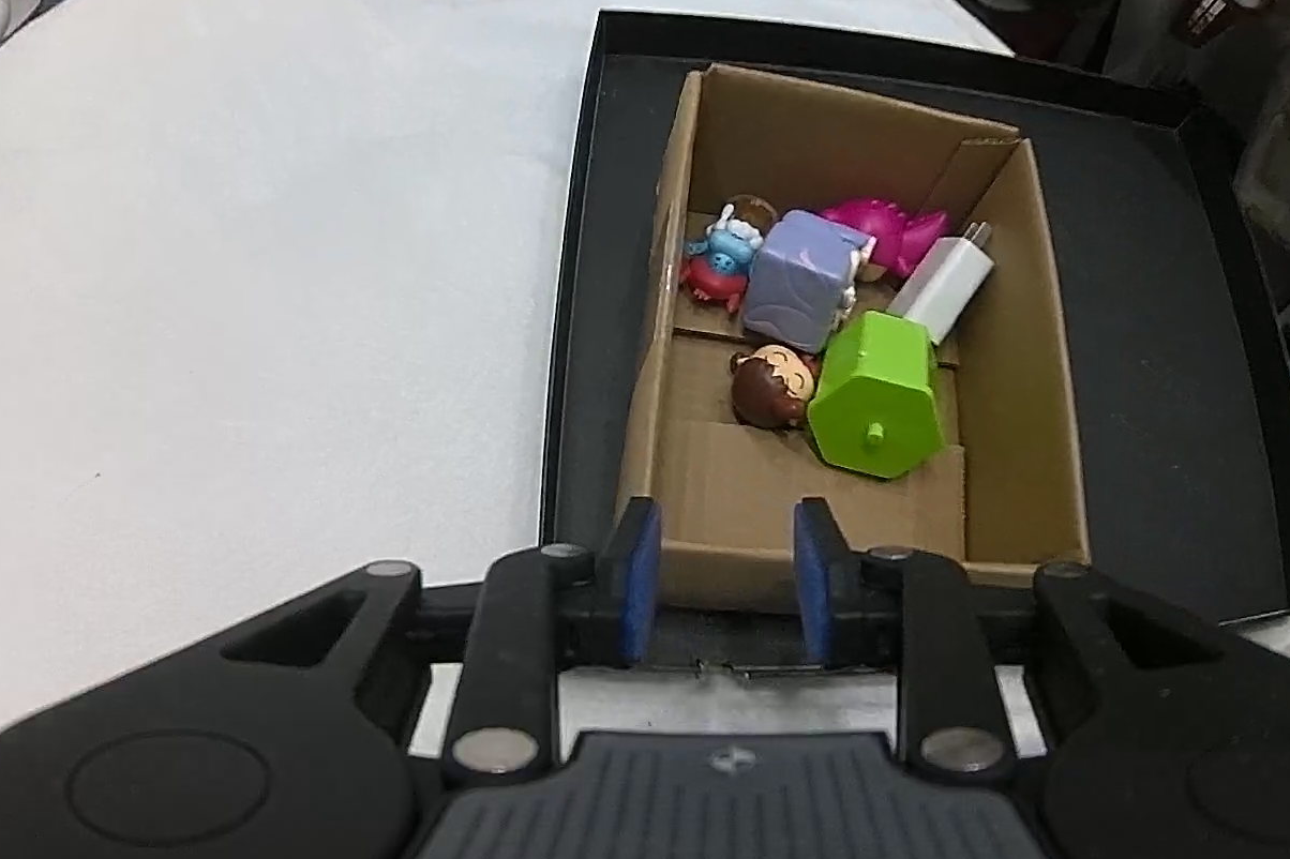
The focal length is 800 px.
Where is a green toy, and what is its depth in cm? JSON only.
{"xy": [872, 412], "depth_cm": 29.5}
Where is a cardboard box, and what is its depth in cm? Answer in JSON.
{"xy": [996, 503], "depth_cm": 29.3}
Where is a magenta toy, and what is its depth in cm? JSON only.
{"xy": [901, 238], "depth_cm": 35.1}
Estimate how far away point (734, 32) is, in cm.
42.0
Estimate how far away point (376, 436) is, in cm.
31.2
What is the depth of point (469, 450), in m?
0.316
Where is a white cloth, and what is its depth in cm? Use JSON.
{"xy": [223, 257], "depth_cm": 33.9}
